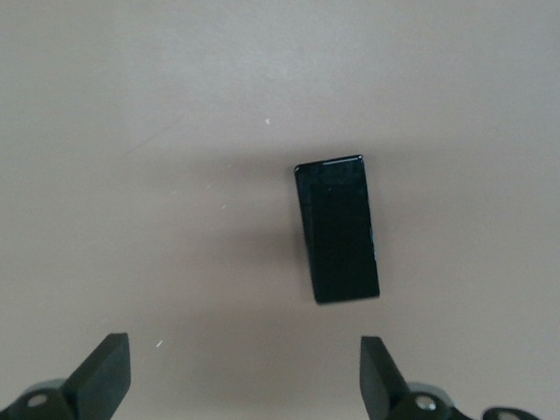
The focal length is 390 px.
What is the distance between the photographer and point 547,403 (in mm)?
480

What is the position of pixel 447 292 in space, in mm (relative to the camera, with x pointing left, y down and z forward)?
(-188, 93, 442)

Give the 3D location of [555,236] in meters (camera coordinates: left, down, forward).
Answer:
(-0.298, 0.029, 0.426)

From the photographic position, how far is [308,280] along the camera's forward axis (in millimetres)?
438

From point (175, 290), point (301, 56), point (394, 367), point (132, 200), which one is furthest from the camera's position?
point (175, 290)

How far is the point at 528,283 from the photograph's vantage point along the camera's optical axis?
44.0 centimetres

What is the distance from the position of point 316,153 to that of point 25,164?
0.988 feet

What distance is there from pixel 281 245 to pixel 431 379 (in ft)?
0.81

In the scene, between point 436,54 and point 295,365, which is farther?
point 295,365

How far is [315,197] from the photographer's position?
0.40m

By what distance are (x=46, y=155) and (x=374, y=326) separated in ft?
1.32

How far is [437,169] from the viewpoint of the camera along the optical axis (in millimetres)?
407

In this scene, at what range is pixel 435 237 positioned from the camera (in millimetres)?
426

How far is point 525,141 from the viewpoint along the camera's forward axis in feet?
1.31

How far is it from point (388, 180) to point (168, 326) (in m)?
0.29

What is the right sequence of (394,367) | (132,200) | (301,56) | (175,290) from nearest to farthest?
(394,367)
(301,56)
(132,200)
(175,290)

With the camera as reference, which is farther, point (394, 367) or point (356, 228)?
point (356, 228)

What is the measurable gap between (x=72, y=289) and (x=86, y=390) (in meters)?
0.37

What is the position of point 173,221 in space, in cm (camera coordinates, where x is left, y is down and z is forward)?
(11.3, 1.2, 41.8)

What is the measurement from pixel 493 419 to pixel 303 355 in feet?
1.25

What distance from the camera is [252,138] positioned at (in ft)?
1.30

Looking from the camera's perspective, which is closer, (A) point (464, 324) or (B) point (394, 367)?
(B) point (394, 367)

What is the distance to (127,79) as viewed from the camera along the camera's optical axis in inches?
14.97
